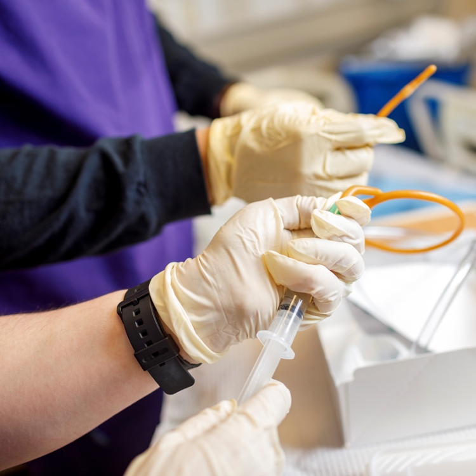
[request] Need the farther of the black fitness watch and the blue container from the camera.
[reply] The blue container, it's more distant.
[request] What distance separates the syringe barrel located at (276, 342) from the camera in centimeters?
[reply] About 32.9 cm.
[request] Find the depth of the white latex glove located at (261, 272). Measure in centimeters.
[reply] I'd estimate 34.7 cm.
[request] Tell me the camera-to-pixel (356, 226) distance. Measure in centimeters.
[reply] About 35.0 cm.
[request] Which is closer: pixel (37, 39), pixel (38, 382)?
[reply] Pixel (38, 382) is in front.
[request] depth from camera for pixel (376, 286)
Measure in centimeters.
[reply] The camera is 44.9 cm from pixel (376, 286).
